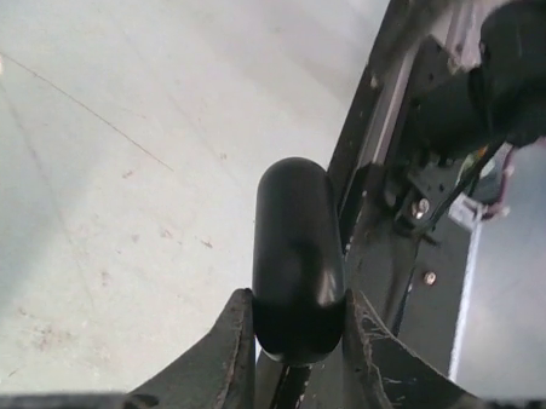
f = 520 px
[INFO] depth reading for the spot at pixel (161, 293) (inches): 11.1
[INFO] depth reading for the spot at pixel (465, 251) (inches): 16.9
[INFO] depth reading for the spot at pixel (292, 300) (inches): 4.9
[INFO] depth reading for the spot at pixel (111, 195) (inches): 11.2
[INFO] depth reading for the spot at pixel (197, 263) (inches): 11.8
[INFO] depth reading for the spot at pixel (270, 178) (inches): 5.9
